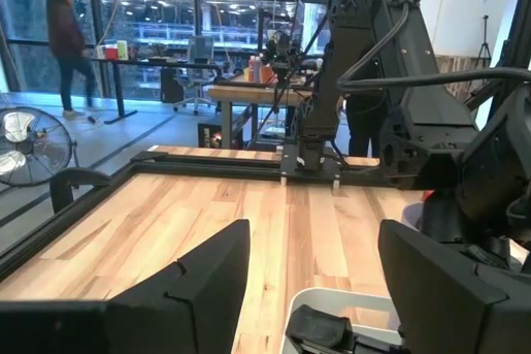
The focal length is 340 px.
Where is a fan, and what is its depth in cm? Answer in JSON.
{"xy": [22, 143], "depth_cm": 232.9}
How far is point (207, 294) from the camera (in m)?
0.06
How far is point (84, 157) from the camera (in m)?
2.95
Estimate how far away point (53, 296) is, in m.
0.36
